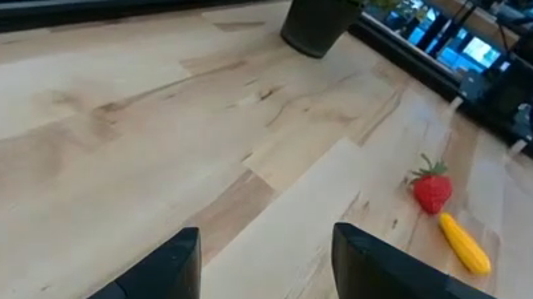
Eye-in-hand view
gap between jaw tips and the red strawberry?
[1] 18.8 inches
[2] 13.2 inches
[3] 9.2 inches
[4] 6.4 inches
2
